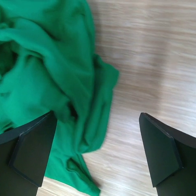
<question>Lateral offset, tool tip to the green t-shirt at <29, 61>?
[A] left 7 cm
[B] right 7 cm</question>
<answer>A</answer>
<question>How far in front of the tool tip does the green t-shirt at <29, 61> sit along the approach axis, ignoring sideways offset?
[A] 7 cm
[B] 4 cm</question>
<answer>B</answer>
